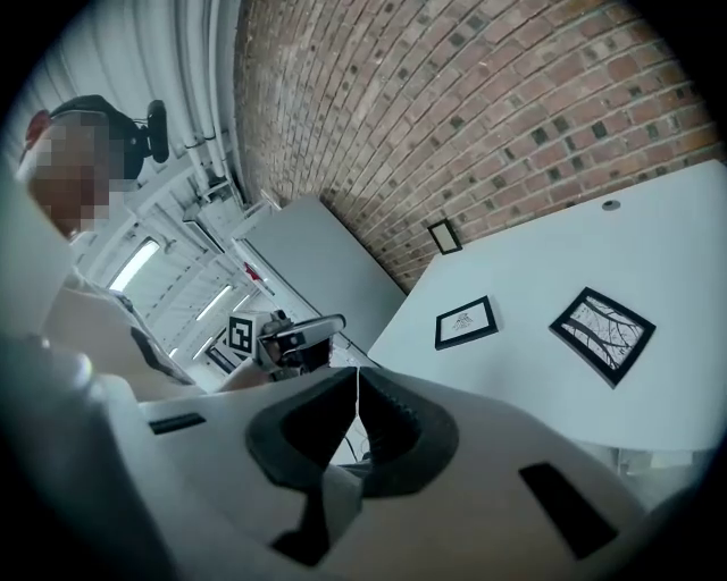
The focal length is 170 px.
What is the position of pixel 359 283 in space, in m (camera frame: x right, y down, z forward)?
(-0.008, -0.016, 1.040)

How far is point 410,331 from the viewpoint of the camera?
0.544m

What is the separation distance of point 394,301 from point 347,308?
34.3cm

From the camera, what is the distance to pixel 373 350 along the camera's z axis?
62.2 centimetres

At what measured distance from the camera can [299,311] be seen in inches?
34.87

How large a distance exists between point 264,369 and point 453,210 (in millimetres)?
788

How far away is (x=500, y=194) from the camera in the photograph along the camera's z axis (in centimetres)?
45.5

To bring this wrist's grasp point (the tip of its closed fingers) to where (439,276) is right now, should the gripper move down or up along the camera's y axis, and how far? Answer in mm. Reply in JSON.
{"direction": "up", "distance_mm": 92}

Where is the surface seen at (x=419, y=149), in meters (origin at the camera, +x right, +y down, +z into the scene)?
(0.218, -0.505, 0.520)

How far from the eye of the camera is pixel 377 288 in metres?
1.091

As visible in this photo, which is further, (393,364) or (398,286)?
(398,286)

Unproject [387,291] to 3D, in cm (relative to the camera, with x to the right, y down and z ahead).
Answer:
(17.8, 3.5, 112.3)

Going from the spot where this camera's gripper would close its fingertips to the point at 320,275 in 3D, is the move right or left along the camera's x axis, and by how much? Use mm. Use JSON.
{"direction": "left", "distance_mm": 215}

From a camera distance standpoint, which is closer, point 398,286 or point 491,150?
point 491,150

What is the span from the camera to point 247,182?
162.2 cm

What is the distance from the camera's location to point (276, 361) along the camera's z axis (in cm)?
23.5

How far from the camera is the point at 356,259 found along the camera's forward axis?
1058 millimetres

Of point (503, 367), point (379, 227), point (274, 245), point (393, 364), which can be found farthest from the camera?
point (379, 227)

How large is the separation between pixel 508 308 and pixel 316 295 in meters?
0.827

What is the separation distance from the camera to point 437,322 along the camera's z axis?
0.463 meters

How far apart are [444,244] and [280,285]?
0.830m

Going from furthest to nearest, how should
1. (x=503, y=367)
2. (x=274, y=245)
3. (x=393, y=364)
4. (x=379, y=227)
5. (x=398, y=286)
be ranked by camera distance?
(x=398, y=286)
(x=379, y=227)
(x=274, y=245)
(x=393, y=364)
(x=503, y=367)

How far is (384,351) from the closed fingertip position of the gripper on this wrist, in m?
0.500

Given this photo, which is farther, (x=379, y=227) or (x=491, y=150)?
(x=379, y=227)

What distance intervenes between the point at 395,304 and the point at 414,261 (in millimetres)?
315

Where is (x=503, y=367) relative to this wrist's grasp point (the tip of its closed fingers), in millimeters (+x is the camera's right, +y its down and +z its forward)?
(266, 95, 136)

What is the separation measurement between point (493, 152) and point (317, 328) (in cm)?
69.1
